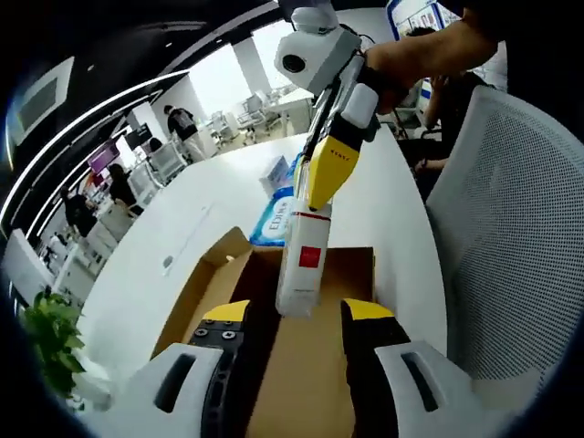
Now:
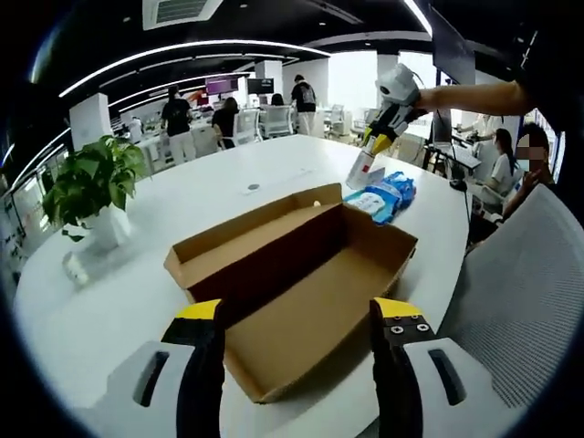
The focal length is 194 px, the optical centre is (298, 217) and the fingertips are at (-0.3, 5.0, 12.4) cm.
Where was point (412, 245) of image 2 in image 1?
[371, 255]
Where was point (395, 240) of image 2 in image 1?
[351, 257]
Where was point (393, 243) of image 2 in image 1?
[351, 261]
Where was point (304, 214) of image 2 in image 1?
[228, 276]
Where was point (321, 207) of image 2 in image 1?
[237, 261]
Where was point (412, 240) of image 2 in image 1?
[368, 250]
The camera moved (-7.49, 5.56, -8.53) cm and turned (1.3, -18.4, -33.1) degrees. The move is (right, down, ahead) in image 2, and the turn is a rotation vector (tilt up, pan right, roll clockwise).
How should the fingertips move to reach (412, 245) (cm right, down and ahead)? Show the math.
Same point in image 1: (371, 255)
Lens distortion: large, but it mostly cancels out here
With the camera's turn undone = (371, 255) rotated by (-1.3, 18.4, 33.1) degrees = (408, 326)
Parallax in y = 326 − 245 = 81 px
Pixels from centre = 326 − 217 = 109 px
Depth = (focal length × move down − pixels from centre × move ahead) / parallax = (194 × 5.56 − 109 × (-8.53)) / 81 = (1078.64 − (-929.77)) / 81 = 2008.41 / 81 = 24.8 cm
Right of the camera ≈ 16.9 cm
Down from the camera ≈ 4.1 cm
From the fingertips = (right, down, depth) − fingertips = (16.9, 4.1, 24.8) − (-0.3, 5.0, 12.4) = (17.2, -0.9, 12.4) cm
Is that point where the fingertips would close? no
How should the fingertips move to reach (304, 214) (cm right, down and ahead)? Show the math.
Same point in image 1: (228, 276)
Lens distortion: too large to triangulate
Estimated depth ≈ 35.9 cm
Right of the camera ≈ 1.0 cm
Down from the camera ≈ -0.4 cm
From the fingertips = (right, down, depth) − fingertips = (1.0, -0.4, 35.9) − (-0.3, 5.0, 12.4) = (1.3, -5.4, 23.5) cm
Is that point where the fingertips would close? no
